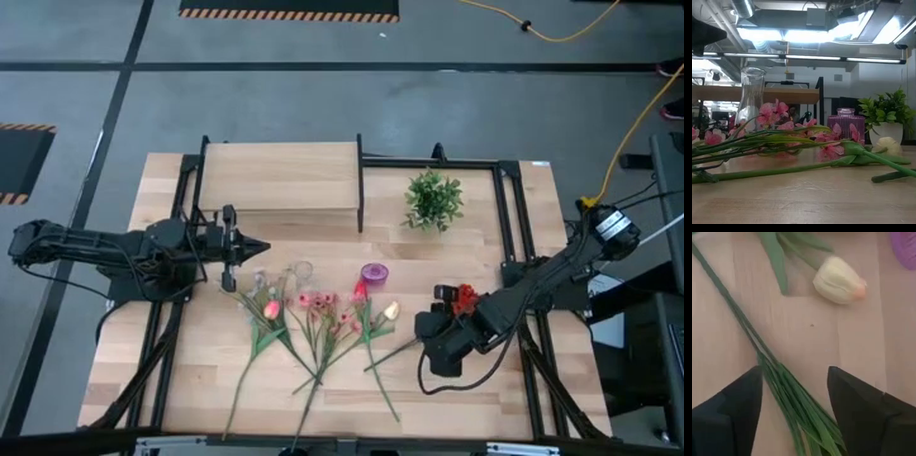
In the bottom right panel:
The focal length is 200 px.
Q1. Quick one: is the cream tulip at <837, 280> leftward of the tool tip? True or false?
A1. false

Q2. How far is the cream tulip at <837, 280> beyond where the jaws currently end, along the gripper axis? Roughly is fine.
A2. 0.08 m

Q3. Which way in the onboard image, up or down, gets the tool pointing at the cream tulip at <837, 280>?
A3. up

